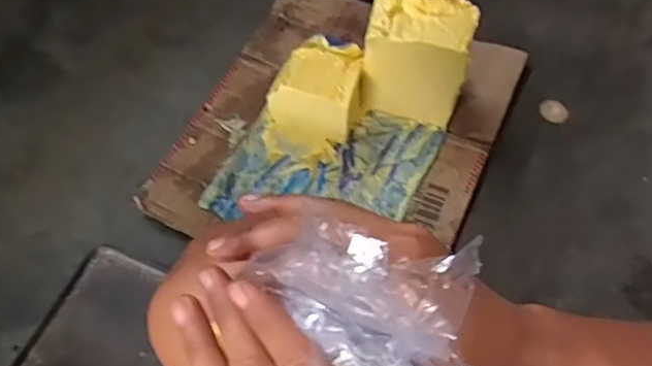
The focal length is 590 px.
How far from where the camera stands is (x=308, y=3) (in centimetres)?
104.7

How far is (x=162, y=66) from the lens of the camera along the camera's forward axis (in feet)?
3.33

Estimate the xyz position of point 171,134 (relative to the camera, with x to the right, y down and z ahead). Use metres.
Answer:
(-0.237, -0.074, 0.932)

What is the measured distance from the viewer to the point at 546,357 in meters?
0.27

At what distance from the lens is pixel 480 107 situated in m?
0.92

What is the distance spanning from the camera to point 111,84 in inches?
38.16

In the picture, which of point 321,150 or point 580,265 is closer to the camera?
point 580,265

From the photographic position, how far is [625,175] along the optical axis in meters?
0.86

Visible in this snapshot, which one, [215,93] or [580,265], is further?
[215,93]

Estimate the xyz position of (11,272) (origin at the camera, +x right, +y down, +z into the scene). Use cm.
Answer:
(-41.9, 12.2, 80.3)

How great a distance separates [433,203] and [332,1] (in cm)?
43.3

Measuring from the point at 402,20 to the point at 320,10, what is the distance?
27.0 cm

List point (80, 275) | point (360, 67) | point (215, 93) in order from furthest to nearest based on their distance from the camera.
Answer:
point (215, 93) → point (360, 67) → point (80, 275)

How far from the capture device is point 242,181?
2.789ft

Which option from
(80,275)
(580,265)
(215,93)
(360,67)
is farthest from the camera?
(215,93)

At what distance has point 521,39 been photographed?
3.316ft

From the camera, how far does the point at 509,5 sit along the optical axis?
103.1 cm

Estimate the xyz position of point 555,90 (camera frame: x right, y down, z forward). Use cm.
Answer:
(37.6, -15.1, 95.1)

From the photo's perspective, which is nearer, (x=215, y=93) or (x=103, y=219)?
(x=103, y=219)

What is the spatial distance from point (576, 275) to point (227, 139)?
533 millimetres

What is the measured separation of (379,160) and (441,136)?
10.1 cm

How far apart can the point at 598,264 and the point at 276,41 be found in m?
0.62

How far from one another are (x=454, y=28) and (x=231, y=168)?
1.203ft
